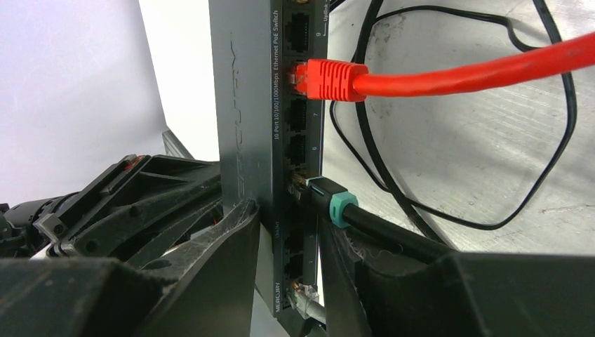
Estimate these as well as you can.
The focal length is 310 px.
distance camera pixel (216,70)
A. 16 cm B. 73 cm C. 34 cm D. 7 cm
Answer: A
depth from camera for pixel (558,116)
A. 19 cm B. 10 cm C. 14 cm D. 7 cm
Answer: C
distance from camera to pixel (306,126)?
A. 19 cm B. 12 cm
Answer: B
Pixel (466,177) — depth?
A. 33 cm B. 18 cm
Answer: B
How far off is pixel (558,116) from pixel (64,29)?
A. 75 cm B. 37 cm
Answer: A
Determine the additional camera distance of pixel (64,29) over pixel (525,29).
A. 27 cm B. 71 cm C. 44 cm
Answer: C
What's the depth of pixel (312,176) in this frame?
A. 19 cm B. 29 cm C. 13 cm
Answer: C
I'm wondering how far pixel (216,70) is from pixel (466,177).
A. 16 cm B. 33 cm
Answer: A
